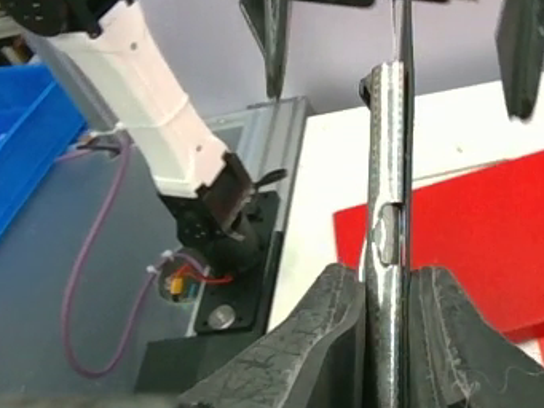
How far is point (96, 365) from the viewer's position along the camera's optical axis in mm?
798

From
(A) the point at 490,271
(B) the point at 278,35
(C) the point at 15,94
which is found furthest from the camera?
(C) the point at 15,94

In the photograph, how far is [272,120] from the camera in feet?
3.27

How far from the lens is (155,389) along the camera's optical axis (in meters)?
0.74

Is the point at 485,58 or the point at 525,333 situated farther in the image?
the point at 485,58

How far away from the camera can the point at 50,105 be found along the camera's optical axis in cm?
110.1

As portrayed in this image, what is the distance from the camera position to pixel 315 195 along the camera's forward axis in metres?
0.86

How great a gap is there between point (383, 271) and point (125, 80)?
513 millimetres

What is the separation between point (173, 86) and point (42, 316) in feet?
1.26

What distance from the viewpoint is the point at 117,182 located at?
1008 millimetres

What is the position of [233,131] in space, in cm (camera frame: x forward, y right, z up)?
(101.1, -4.9, 10.3)

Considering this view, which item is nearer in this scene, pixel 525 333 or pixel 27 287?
pixel 525 333

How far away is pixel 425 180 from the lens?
799 mm

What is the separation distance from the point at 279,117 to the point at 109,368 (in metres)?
0.41

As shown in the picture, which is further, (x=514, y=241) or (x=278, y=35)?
(x=514, y=241)

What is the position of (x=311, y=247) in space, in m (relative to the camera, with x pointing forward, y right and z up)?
(0.802, 0.049, -0.050)

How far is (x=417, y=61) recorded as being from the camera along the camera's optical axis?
924 mm

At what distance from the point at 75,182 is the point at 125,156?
8.7cm

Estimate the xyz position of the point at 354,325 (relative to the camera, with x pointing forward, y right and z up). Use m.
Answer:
(0.104, 0.013, -0.018)

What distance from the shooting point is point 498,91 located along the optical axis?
861mm

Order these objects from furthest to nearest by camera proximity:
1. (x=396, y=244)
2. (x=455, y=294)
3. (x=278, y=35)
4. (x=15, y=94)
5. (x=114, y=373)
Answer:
(x=15, y=94)
(x=114, y=373)
(x=278, y=35)
(x=396, y=244)
(x=455, y=294)

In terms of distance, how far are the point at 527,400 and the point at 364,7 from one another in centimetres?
26.5

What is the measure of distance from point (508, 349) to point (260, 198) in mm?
791
